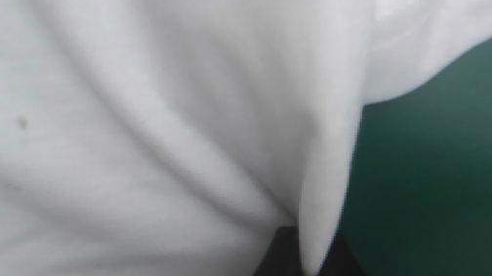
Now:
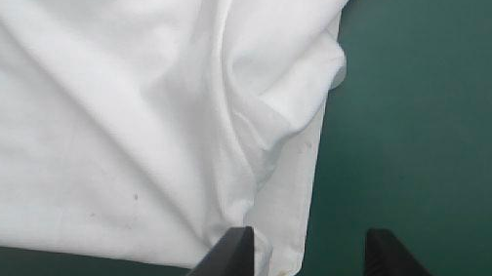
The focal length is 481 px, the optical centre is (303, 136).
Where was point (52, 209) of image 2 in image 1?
out of view
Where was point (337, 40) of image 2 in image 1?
out of view
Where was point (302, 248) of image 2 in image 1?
out of view
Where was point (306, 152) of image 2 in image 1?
out of view
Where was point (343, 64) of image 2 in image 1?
out of view
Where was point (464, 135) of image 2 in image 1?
out of view
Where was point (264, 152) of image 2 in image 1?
out of view
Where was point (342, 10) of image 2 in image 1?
out of view
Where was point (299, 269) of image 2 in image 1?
out of view
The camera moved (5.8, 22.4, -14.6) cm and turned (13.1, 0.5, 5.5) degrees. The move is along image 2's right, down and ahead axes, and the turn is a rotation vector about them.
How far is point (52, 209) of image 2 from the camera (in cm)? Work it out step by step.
Same point in image 1: out of view, so can't triangulate
Estimated depth: about 26.4 cm
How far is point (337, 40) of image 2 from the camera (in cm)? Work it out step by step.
Same point in image 1: out of view, so can't triangulate
Estimated depth: about 26.4 cm
